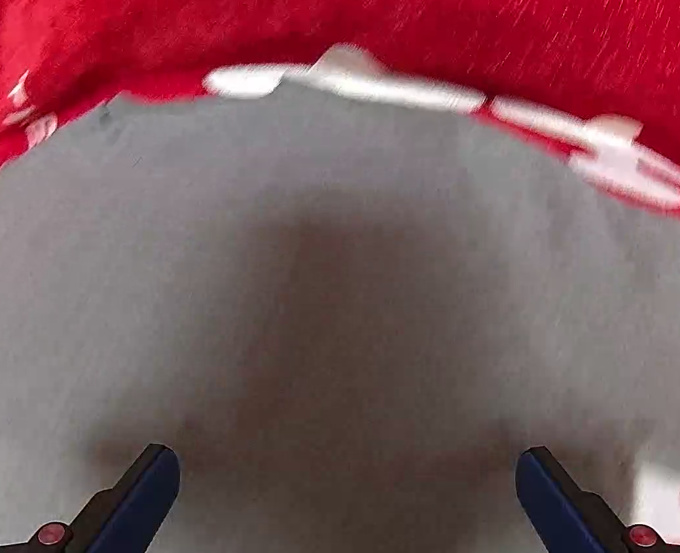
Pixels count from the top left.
### From the camera, how far is the point at (x=14, y=318)? Report lengths in centimeters.
16.5

### Which is nearer to us in this shot, the point at (x=533, y=93) or the point at (x=116, y=119)?
point at (x=533, y=93)

### How far from the camera would you say the point at (x=549, y=161) is? Report lengths in centimeters.
22.1

### Which one is closer up, the point at (x=174, y=431) or the point at (x=218, y=550)?
point at (x=218, y=550)

